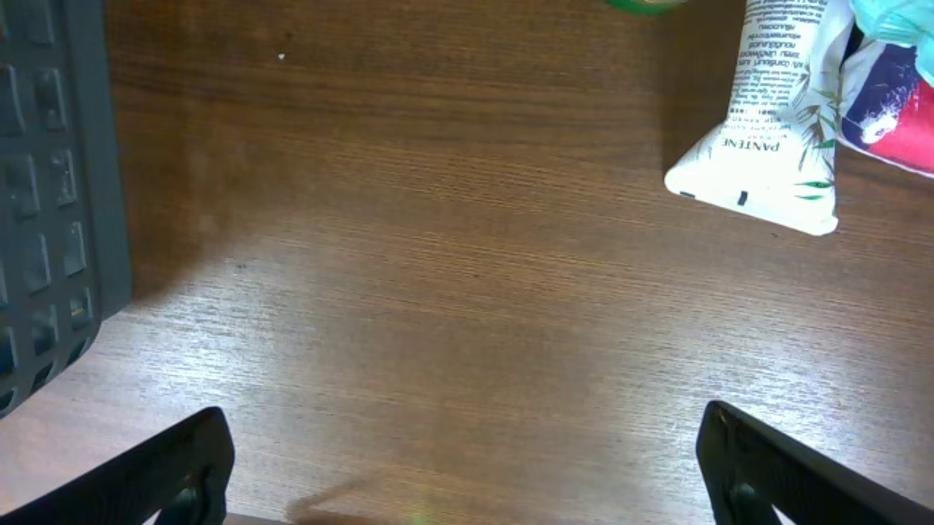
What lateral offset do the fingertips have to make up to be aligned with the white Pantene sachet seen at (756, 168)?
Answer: 5.0 in right
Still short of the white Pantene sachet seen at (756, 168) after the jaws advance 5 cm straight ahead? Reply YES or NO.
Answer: YES
